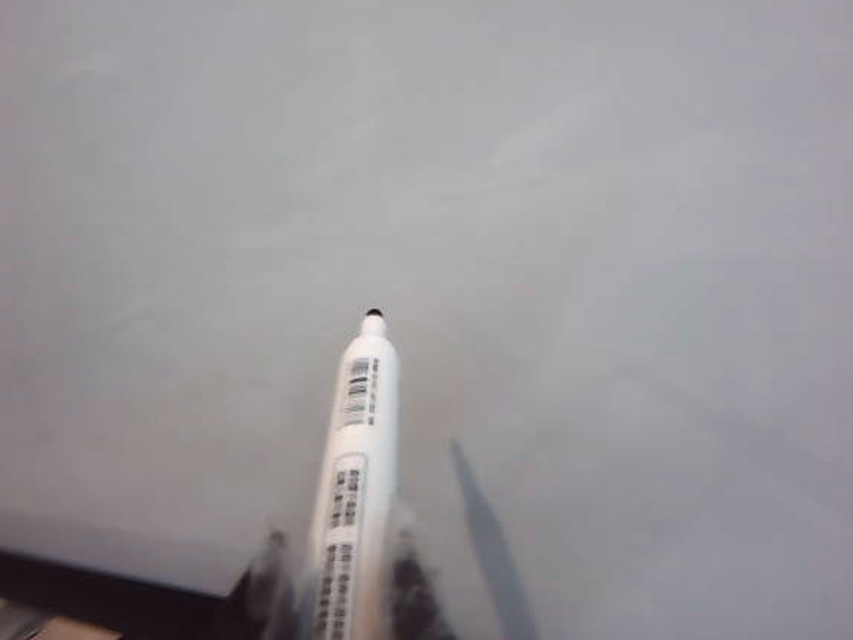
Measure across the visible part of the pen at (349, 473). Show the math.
Physical span ~ 1.4 cm
Edge pixels: (320, 472), (395, 477)
Span in the image = sqrt((395 - 320)**2 + (477 - 472)**2) = 75 px
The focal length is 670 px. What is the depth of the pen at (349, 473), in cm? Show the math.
Distance = focal length * physical span / span in the image = 670 * 1.4 / 75 = 12.5 cm
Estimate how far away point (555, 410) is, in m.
0.251
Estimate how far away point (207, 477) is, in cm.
43.0
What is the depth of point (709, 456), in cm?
23.1
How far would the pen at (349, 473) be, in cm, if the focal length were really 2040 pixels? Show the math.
Distance = focal length * physical span / span in the image = 2040 * 1.4 / 75 = 38.1 cm
